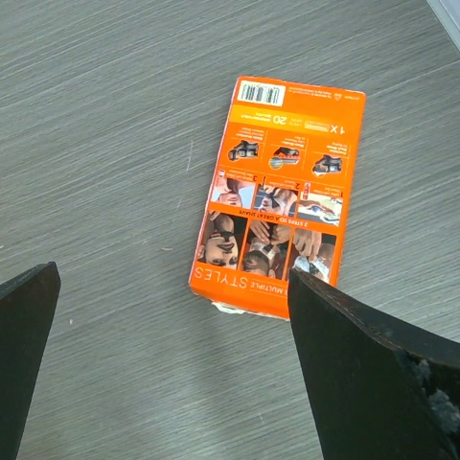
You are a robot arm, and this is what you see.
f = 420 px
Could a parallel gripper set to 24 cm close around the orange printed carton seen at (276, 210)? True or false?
true
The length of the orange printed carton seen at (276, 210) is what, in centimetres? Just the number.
18.0
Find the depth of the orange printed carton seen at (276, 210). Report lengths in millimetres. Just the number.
305
